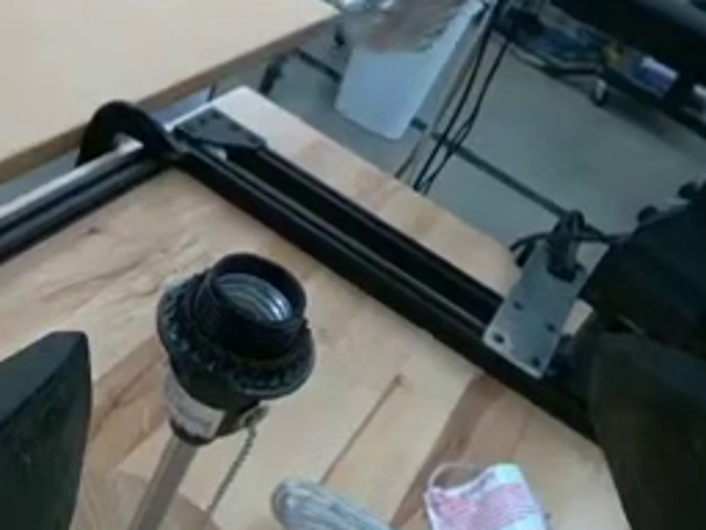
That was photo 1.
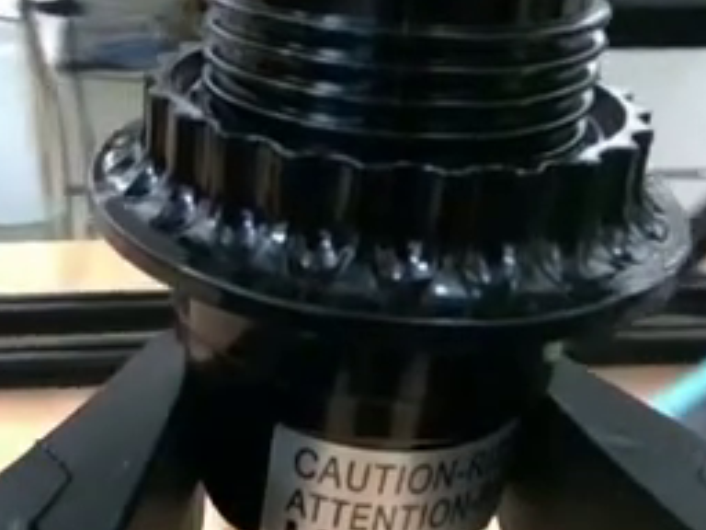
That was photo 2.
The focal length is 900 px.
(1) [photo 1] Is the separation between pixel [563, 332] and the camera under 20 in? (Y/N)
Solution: N.
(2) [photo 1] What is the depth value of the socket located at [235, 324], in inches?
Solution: It's about 10.9 in away.
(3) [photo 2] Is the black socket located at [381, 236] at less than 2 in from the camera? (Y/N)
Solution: N.
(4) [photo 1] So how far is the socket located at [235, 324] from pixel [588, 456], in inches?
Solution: I get 17.8 in.
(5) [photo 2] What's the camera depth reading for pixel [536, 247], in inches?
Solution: 3.0 in, roughly.
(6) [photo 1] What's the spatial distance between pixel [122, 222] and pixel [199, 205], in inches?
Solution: Close to 2.9 in.
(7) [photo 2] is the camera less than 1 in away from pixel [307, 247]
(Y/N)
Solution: N.
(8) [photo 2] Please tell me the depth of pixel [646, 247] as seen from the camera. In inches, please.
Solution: Looks like 3.3 in.
